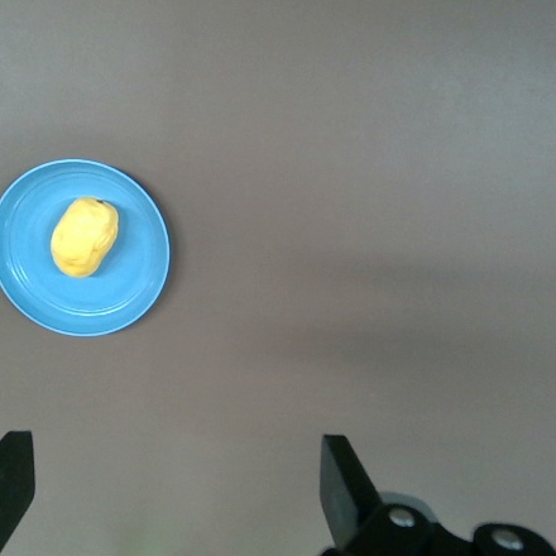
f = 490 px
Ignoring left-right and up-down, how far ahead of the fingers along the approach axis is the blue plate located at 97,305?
It's 406 mm.

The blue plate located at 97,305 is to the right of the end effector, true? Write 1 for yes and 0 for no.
0

